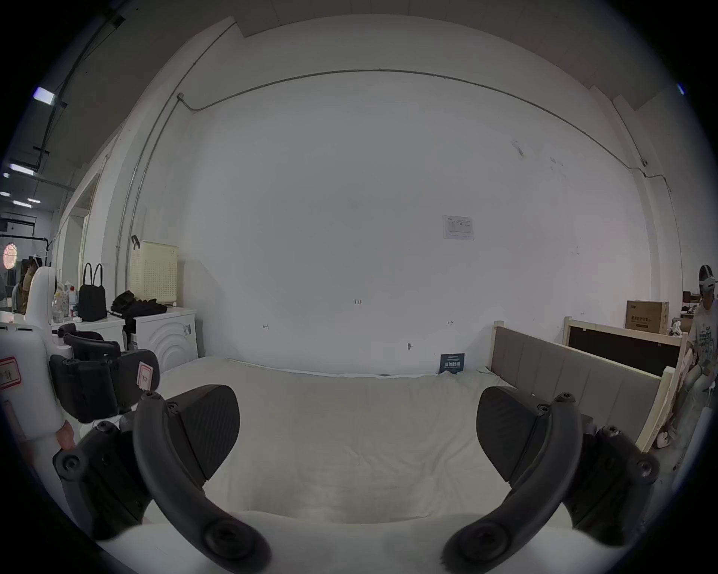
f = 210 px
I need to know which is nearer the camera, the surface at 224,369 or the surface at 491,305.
the surface at 224,369
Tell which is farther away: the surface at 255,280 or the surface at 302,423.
That would be the surface at 255,280.
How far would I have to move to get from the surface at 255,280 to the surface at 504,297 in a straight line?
Best guess: 1.78 meters.
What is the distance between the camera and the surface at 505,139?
It's roughly 1.28 meters from the lens.
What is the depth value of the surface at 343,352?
About 1.36 meters.
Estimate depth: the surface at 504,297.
About 1.29 meters.
